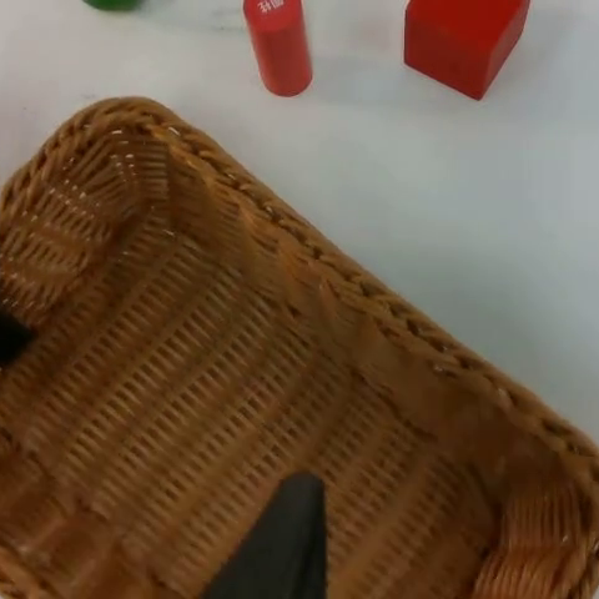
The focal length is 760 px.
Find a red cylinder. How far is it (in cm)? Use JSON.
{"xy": [280, 46], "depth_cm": 38.6}
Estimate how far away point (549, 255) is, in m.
0.39
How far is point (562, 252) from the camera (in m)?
0.39
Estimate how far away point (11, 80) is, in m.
0.44
